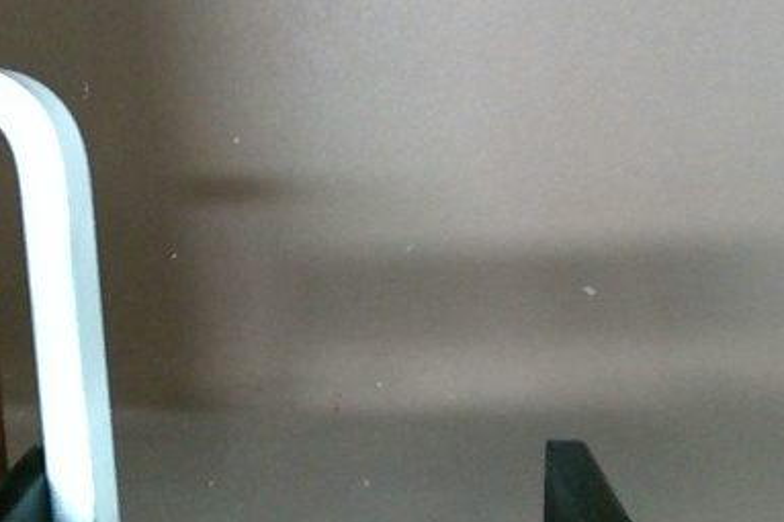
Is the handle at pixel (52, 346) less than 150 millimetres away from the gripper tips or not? yes
